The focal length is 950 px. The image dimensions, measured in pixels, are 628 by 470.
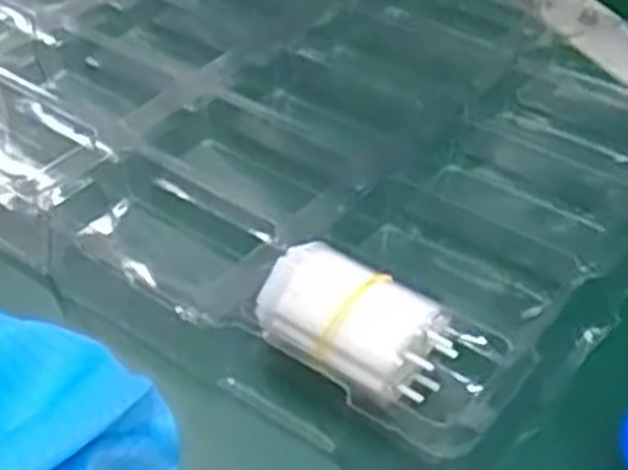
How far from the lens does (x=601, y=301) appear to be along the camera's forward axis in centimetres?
37.1

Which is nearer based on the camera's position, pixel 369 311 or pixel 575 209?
pixel 369 311

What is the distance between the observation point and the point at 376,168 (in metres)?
0.412

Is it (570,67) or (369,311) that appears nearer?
(369,311)

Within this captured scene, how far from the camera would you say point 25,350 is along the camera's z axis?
9.94 inches

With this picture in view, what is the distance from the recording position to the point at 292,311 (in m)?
0.331

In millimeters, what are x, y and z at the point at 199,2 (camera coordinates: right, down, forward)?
(-69, -139, 566)

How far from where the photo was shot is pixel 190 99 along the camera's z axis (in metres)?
0.451

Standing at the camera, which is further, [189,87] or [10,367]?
[189,87]

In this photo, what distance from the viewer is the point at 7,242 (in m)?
0.393

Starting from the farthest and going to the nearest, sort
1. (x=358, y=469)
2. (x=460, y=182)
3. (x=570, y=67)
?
1. (x=570, y=67)
2. (x=460, y=182)
3. (x=358, y=469)

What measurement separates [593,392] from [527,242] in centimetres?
10.2

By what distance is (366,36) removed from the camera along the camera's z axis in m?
0.534

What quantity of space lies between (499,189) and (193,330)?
0.167 m

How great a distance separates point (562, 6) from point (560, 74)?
0.076 metres

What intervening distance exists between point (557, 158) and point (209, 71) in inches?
6.76

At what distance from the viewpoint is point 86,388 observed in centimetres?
24.0

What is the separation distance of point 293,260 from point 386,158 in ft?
0.335

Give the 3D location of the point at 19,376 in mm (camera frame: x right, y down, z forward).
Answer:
(-78, 37, 247)

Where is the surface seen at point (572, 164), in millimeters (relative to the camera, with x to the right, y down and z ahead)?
(122, -33, 462)

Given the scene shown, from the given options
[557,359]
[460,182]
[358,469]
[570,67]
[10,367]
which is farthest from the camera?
[570,67]

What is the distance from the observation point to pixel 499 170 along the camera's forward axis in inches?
17.65

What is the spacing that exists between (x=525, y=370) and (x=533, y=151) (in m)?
0.149
